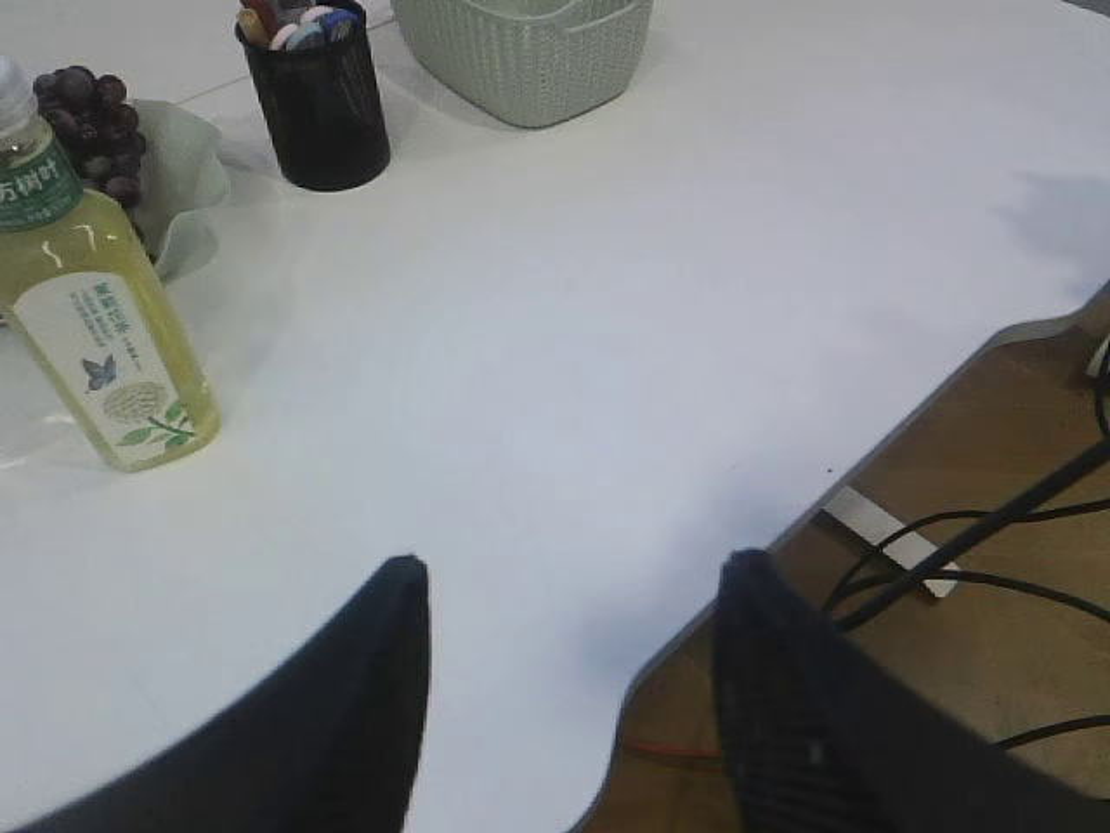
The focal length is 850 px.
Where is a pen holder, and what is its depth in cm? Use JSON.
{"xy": [318, 94], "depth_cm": 55.0}
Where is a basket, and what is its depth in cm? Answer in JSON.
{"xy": [538, 61], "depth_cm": 60.4}
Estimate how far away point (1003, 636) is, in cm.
118.7
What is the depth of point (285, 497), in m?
0.431
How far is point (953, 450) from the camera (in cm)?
140.9
